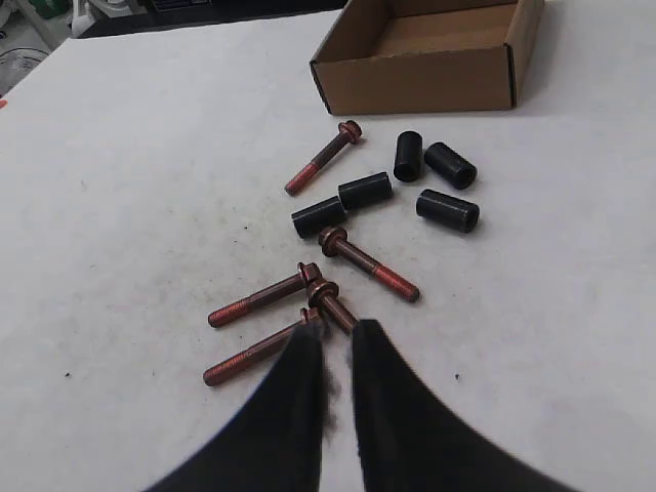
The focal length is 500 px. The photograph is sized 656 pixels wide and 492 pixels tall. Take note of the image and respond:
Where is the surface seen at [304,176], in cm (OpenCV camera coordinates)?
(-1.8, -3.3, 34.8)

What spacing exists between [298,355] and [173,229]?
28.3 centimetres

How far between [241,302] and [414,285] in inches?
3.81

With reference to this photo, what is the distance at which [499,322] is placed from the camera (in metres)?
0.236

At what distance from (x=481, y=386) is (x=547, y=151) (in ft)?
0.508

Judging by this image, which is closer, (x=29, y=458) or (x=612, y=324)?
(x=612, y=324)

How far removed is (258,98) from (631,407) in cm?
37.4

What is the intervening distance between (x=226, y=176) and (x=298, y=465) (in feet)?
1.101

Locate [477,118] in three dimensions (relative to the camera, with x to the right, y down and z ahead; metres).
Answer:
(0.100, -0.072, 0.343)

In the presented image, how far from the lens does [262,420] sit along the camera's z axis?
83 millimetres

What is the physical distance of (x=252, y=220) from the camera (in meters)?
0.345

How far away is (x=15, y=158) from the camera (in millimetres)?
540

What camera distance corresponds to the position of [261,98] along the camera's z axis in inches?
18.14

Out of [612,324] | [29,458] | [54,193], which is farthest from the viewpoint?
[54,193]

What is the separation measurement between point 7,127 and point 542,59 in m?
0.595

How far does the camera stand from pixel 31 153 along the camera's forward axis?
1.758 feet

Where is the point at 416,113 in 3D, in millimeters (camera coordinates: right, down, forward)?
(63, -82, 369)

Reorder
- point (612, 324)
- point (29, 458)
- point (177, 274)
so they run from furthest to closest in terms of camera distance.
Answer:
point (177, 274) > point (29, 458) > point (612, 324)

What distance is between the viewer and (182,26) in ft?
2.220

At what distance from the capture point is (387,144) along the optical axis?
0.356m

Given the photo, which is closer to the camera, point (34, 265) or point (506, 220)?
point (506, 220)

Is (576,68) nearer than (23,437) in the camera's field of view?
No

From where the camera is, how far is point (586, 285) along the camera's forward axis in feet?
0.769
